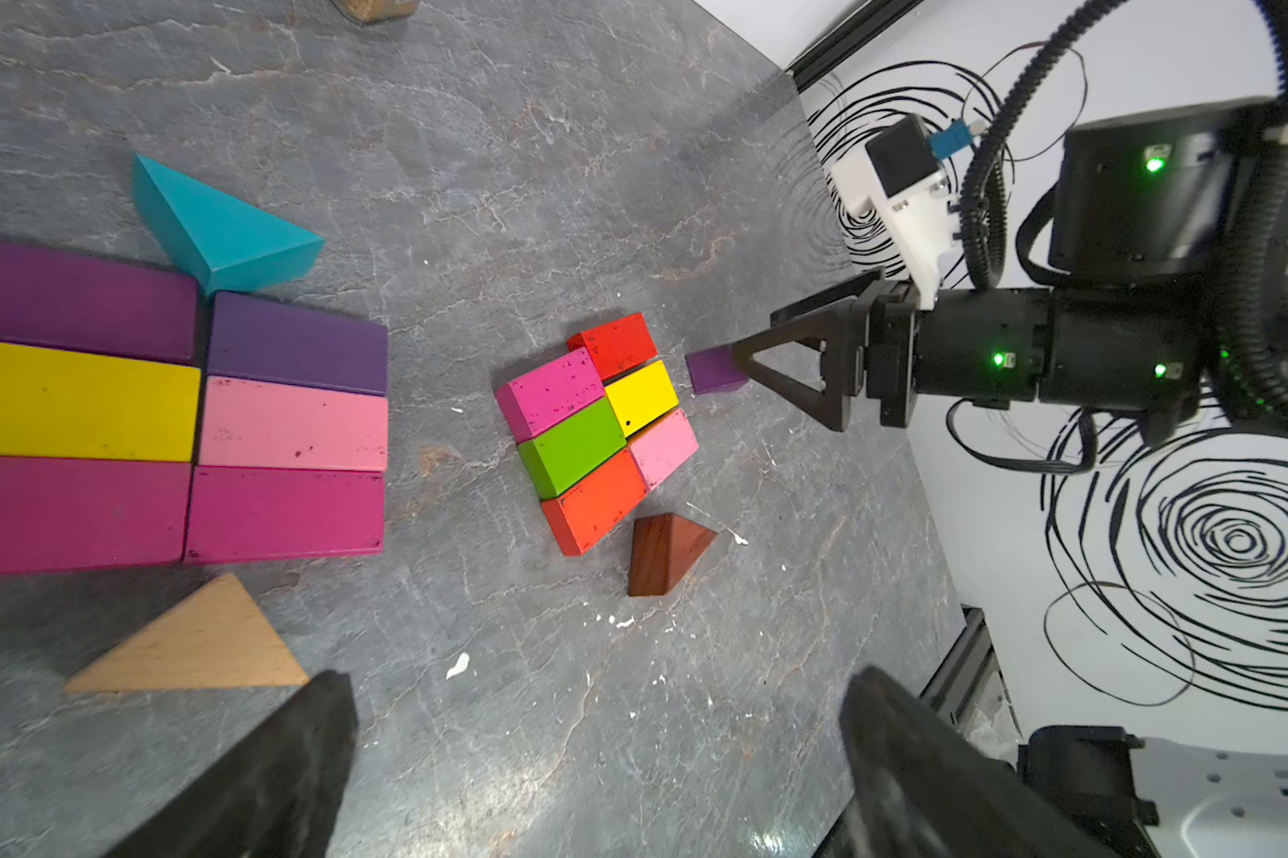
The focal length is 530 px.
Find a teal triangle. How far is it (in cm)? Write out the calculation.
Position in the image: (238, 247)
Endpoints: (194, 275), (230, 196)
Size in pixels = √((230 - 194)² + (275 - 196)²) = 87 px
Actual size ≈ 2.8 cm
Distance from the camera = focal length · actual size / size in pixels = 530 · 2.8 / 87 = 17.1 cm
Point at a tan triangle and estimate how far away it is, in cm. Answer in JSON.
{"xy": [212, 645], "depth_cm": 14.7}
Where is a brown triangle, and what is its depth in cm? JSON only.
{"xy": [671, 540], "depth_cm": 28.2}
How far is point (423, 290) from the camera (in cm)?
25.6
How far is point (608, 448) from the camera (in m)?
0.290
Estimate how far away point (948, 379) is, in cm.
27.9
